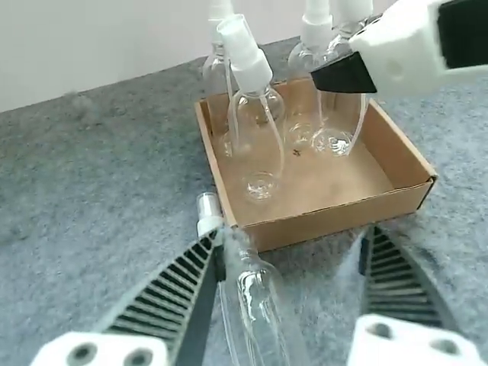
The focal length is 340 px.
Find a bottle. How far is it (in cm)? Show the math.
Pixel: (258, 106)
Endpoints: (229, 110), (284, 104)
Apparent size = √((284 - 229)² + (110 - 104)²) = 55 px
Real size ≈ 3.8 cm
Depth = focal length × real size / apparent size = 340 × 3.8 / 55 = 23.5 cm
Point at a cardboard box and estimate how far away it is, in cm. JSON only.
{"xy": [329, 194], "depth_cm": 28.9}
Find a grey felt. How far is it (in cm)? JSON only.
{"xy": [104, 168], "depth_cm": 33.0}
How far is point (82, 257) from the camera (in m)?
0.27
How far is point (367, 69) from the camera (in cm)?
17.7
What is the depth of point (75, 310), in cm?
23.9
